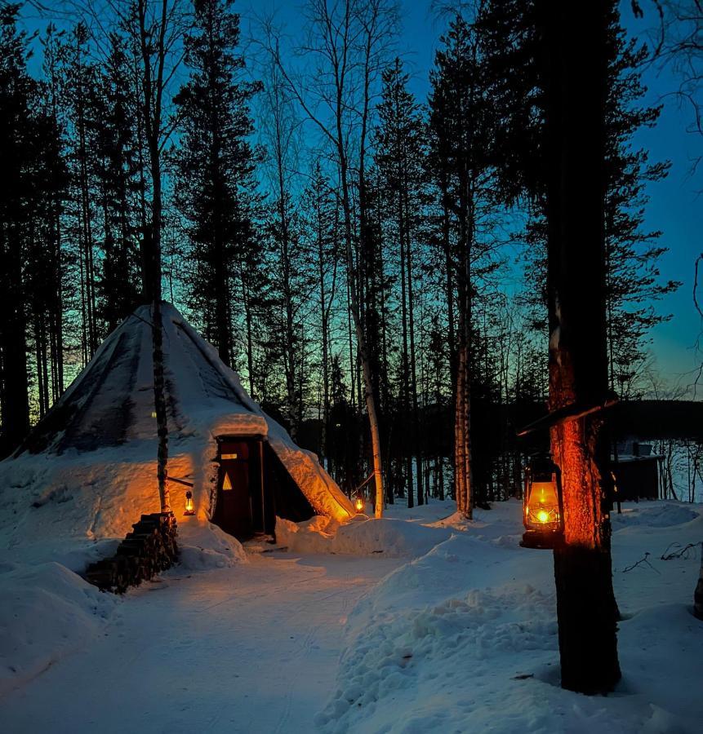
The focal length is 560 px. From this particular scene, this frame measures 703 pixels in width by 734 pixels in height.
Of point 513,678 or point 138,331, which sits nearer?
point 513,678

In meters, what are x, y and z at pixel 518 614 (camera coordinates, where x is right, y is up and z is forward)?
(1.46, -2.17, 4.91)

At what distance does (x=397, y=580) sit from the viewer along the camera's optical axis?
23.5 ft

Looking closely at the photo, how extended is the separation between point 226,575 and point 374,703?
5.69m

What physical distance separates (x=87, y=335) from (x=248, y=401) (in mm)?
11407

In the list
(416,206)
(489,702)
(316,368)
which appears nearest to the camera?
(489,702)

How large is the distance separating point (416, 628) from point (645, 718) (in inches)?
103

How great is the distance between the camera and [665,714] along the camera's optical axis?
96.4 inches

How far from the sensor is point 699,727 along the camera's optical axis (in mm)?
2432

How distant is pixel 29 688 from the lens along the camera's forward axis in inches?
178

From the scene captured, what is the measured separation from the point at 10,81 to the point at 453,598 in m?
14.8

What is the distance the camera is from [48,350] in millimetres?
23828

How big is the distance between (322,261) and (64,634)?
18.0 meters

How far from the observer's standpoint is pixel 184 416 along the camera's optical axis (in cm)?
1289

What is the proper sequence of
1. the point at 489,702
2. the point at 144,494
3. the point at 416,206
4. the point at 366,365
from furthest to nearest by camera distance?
the point at 416,206 → the point at 366,365 → the point at 144,494 → the point at 489,702

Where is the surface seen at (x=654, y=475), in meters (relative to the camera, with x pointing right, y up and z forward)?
(17.68, -6.31, 32.62)

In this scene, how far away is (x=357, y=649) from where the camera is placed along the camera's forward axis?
5027mm

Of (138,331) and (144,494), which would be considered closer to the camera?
(144,494)

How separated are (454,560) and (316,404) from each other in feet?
78.0

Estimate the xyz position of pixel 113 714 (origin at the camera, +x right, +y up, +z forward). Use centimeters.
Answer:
(-176, -257, 413)

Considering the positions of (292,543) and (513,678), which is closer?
(513,678)

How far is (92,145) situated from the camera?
19.8 metres

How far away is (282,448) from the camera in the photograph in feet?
43.4
